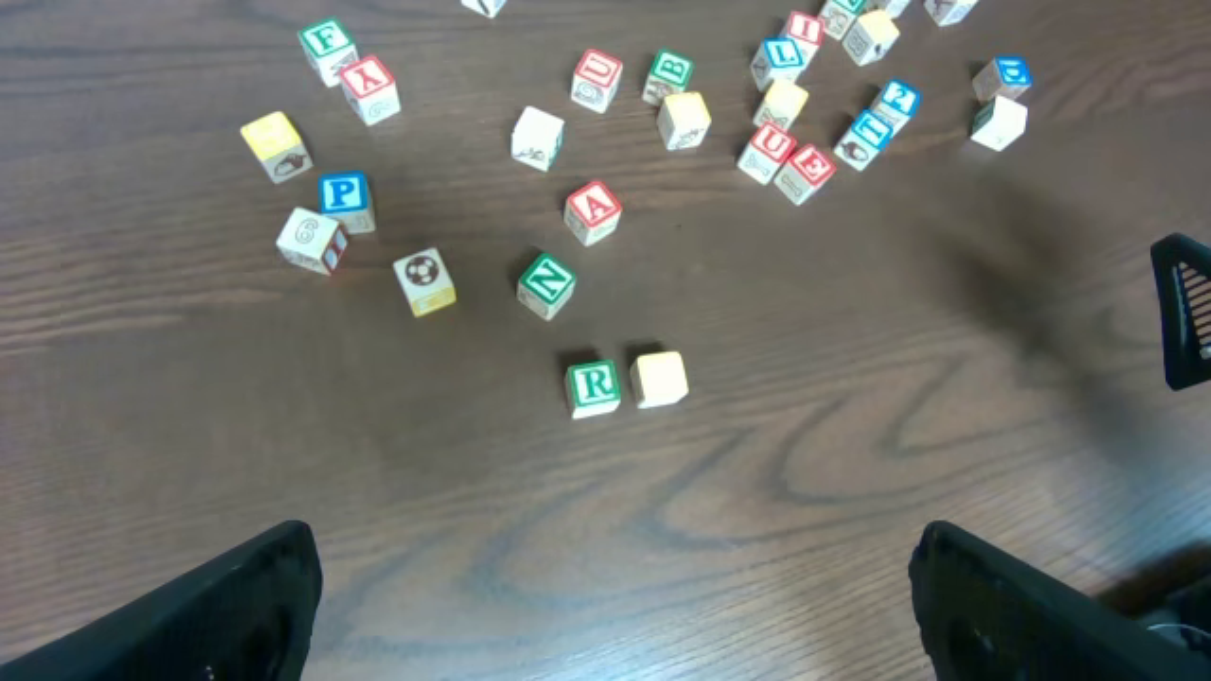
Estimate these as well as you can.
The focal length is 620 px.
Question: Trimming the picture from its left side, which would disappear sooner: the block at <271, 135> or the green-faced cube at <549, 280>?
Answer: the block

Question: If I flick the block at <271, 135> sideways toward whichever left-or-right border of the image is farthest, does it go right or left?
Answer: right

